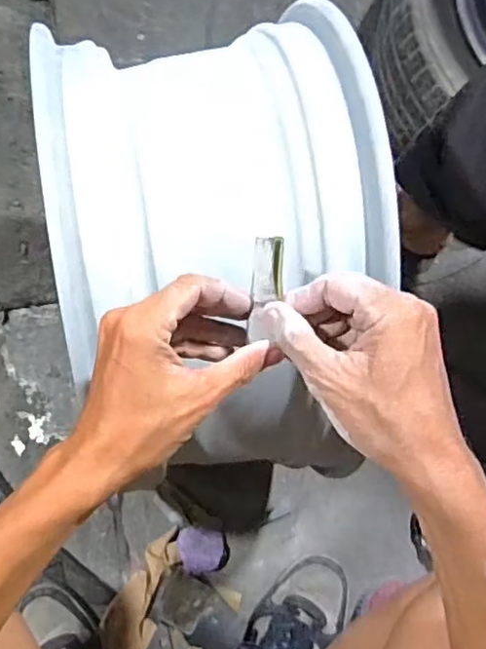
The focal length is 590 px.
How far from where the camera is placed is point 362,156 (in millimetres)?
452

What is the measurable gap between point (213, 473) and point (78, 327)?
1.402ft

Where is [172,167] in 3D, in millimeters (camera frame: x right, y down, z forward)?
(-54, -112, 454)

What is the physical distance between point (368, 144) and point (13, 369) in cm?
55.2

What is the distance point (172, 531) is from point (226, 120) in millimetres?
491

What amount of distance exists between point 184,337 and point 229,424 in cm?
13.5

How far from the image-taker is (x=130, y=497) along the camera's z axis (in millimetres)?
743

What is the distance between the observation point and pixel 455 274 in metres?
0.94

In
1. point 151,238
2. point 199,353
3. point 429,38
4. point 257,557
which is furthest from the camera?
point 429,38

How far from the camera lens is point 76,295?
40.1 cm

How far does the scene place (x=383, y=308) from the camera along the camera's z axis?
0.34m

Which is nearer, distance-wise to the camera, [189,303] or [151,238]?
[189,303]

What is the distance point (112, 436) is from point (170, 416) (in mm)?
34

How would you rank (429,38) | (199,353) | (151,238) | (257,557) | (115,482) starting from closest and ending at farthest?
1. (115,482)
2. (199,353)
3. (151,238)
4. (257,557)
5. (429,38)

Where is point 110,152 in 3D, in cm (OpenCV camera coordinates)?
(-9.7, -12.0, 44.2)

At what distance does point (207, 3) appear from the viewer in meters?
1.04

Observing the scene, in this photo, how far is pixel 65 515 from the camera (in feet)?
1.00

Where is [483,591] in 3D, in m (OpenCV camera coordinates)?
(0.127, 0.142, 0.309)

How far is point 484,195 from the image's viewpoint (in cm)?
63.8

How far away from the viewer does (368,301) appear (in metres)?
0.34

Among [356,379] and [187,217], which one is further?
[187,217]

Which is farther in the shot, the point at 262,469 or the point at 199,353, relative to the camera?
the point at 262,469
